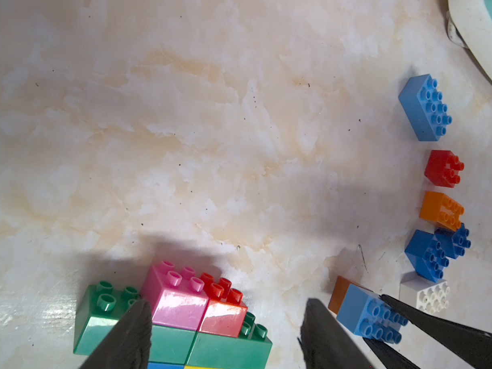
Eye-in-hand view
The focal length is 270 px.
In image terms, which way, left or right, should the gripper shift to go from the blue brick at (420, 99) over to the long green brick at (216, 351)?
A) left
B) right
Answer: A
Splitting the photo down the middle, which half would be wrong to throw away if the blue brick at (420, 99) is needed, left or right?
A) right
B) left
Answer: A
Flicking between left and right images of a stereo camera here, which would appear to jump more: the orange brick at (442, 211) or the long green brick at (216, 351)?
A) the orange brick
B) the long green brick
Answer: B
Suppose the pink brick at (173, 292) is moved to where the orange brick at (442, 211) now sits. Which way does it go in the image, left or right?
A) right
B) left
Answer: A
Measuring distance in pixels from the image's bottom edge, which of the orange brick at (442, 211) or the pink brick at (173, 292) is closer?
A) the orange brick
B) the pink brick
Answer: B
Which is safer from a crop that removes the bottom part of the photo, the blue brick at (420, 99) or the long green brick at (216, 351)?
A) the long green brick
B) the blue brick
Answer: B
